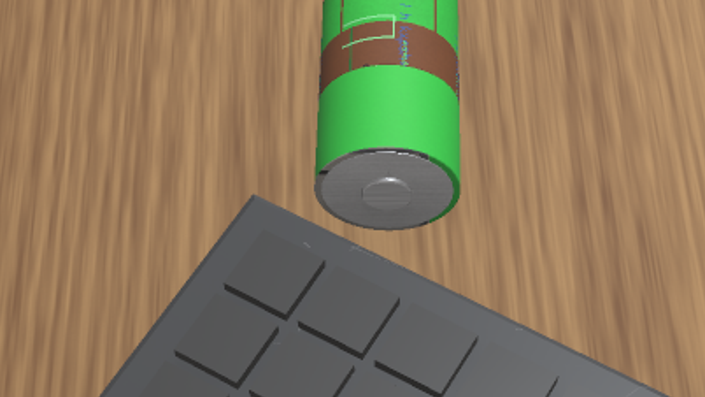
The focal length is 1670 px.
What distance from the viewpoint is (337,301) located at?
358 mm

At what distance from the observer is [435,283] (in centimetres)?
36.5

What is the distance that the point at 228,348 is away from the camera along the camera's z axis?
35.3 cm

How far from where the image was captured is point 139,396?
1.139 feet

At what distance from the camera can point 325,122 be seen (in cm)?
37.5

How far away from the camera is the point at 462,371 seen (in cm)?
35.1

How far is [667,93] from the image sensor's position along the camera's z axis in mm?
408

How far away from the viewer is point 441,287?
1.194 feet
